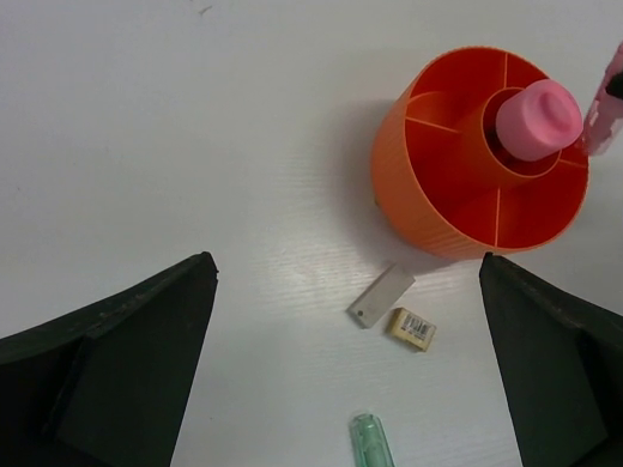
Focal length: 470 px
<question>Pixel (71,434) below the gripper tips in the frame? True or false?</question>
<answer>True.</answer>
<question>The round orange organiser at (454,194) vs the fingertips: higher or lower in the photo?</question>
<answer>The round orange organiser at (454,194) is higher in the photo.</answer>
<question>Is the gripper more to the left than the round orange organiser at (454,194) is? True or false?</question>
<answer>True</answer>
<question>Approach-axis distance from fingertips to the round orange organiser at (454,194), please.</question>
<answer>That'd be 143 mm.</answer>
